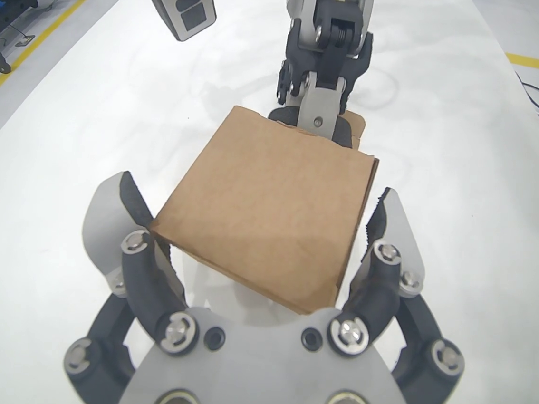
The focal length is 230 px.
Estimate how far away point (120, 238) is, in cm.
8.2
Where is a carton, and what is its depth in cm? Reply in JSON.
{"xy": [271, 205], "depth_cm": 10.2}
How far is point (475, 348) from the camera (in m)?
0.137
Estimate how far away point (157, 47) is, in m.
0.289
